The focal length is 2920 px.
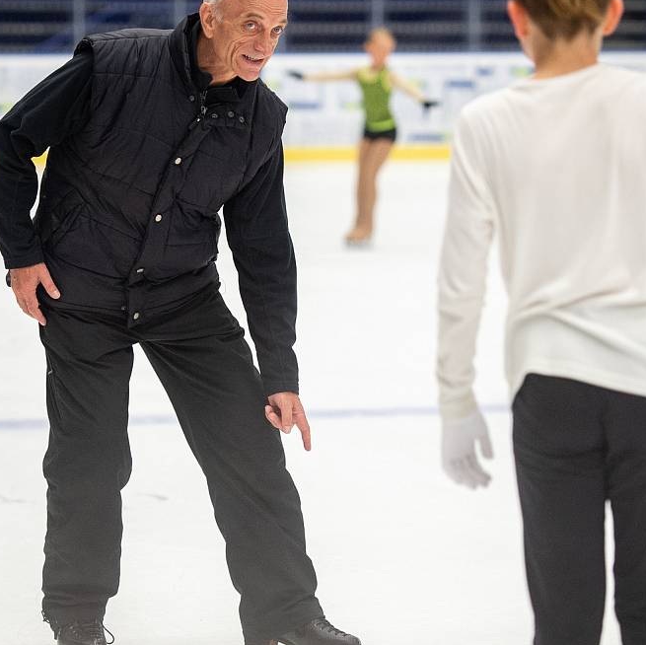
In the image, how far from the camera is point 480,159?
11.4 ft

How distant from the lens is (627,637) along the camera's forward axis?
3.66m

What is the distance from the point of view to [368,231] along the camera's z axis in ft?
63.7

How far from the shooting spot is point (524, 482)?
365 centimetres

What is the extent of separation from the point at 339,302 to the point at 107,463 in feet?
30.8

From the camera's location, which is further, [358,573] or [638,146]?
[358,573]

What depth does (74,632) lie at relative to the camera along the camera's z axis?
5144 mm

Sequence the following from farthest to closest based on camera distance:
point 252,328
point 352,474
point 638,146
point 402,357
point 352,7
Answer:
point 352,7
point 402,357
point 352,474
point 252,328
point 638,146

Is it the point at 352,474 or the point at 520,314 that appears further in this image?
the point at 352,474

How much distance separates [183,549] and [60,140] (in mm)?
1988

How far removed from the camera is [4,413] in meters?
9.55

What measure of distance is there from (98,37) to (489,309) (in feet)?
31.6

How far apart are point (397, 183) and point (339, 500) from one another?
65.8 feet

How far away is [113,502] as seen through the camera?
519 centimetres

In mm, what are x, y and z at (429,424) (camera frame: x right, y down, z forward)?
(340, 326, 9319)

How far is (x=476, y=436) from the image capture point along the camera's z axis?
12.2 ft

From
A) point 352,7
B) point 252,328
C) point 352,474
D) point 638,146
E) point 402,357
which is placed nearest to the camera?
point 638,146

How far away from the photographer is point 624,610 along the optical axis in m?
3.65

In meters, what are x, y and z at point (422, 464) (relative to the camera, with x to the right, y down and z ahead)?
(0.28, 0.40, 8.30)

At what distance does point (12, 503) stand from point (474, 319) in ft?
13.2

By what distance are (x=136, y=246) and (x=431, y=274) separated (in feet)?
38.5

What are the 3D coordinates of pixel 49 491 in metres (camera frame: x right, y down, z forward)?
(-0.49, 0.30, 5.19)
